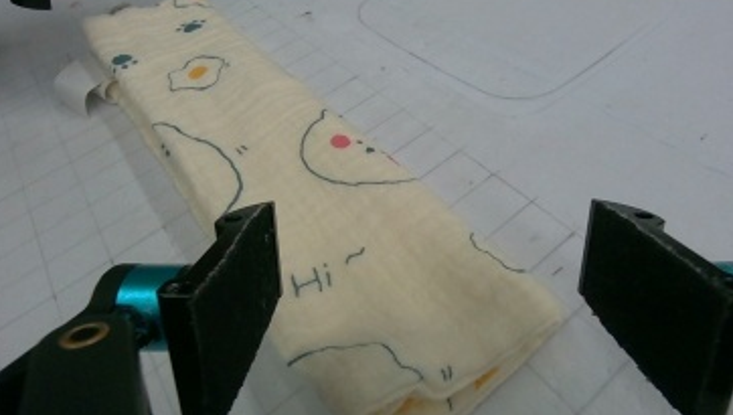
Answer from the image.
the surface at 225,381-to-surface at 231,88 depth gap	13.1 centimetres
farther object (the surface at 434,152 | the surface at 438,11)	the surface at 438,11
nearer to lens (the surface at 460,243 / the surface at 310,114)	the surface at 460,243
